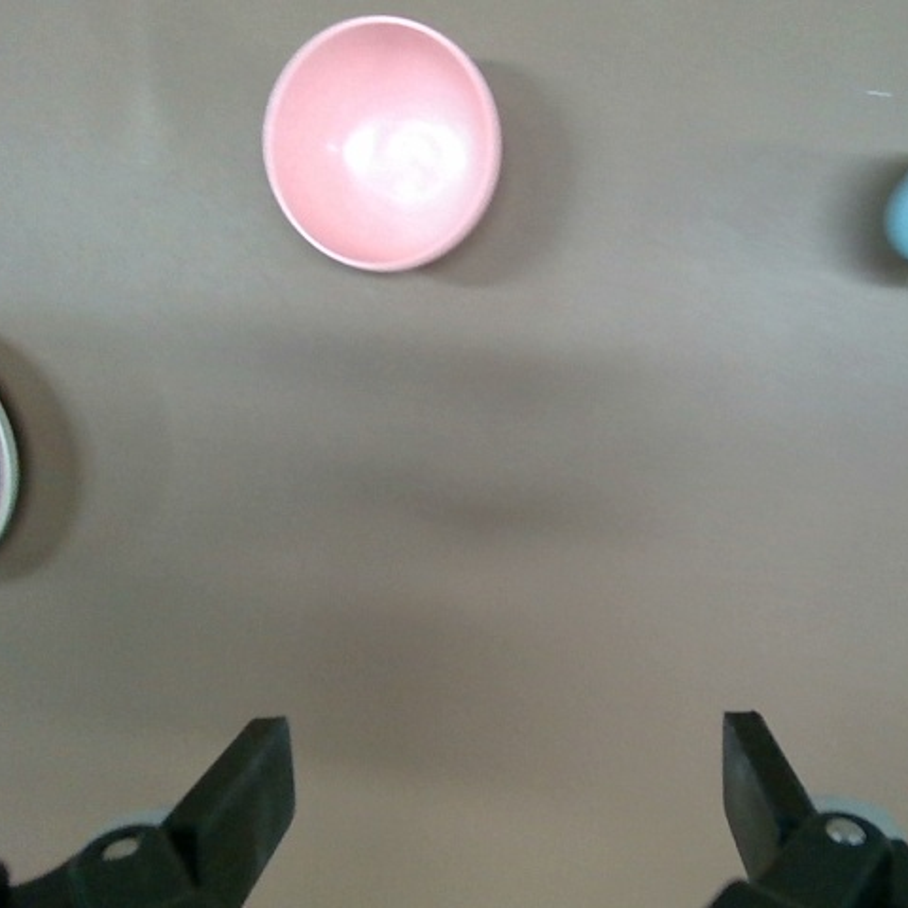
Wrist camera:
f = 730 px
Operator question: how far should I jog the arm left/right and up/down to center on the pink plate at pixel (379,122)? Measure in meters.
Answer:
0.097 left / 0.231 up
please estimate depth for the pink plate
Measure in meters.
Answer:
0.447
